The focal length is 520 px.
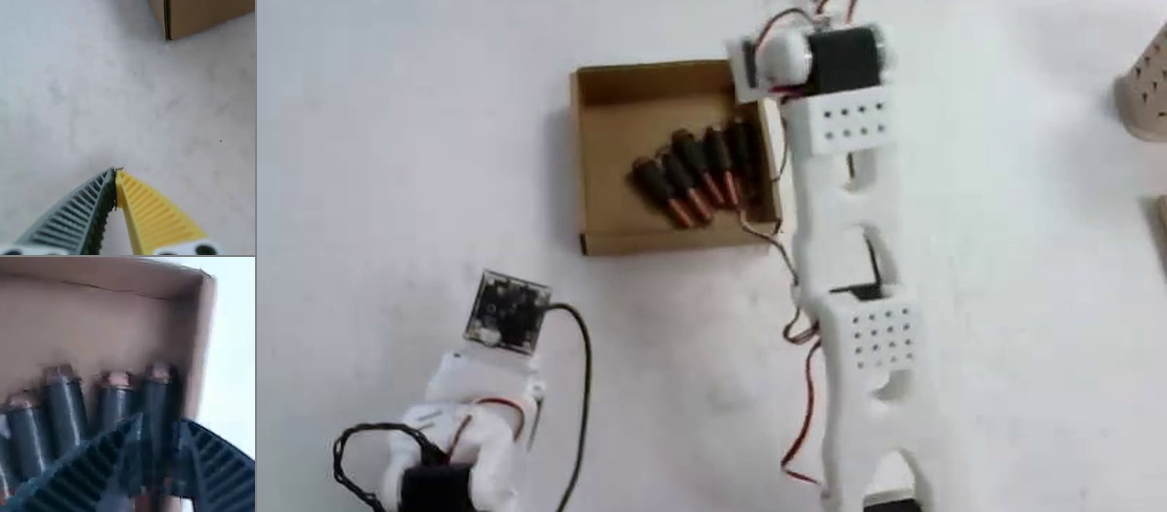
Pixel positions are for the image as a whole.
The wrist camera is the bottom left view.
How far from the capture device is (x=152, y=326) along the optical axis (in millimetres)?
257

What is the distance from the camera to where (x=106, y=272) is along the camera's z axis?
0.237m

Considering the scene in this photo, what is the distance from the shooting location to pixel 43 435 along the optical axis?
0.231 m

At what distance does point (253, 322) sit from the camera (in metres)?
0.256

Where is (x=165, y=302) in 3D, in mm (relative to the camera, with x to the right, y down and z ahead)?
(19, -41, 258)

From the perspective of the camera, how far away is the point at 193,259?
0.261 m

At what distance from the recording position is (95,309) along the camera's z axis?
0.851ft

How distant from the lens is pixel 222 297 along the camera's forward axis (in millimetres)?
259

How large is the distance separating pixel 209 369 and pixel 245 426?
1.28 inches

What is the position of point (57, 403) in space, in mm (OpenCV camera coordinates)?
(-30, 8, 230)

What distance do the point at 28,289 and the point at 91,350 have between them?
0.044 meters

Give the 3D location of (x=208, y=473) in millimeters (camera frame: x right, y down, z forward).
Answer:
(17, 19, 110)

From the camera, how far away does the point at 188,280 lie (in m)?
0.224

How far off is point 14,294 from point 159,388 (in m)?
0.090

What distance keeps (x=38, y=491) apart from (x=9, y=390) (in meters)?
0.161

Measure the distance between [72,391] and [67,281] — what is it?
0.201 feet

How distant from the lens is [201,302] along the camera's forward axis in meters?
0.213

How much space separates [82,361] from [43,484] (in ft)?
0.511
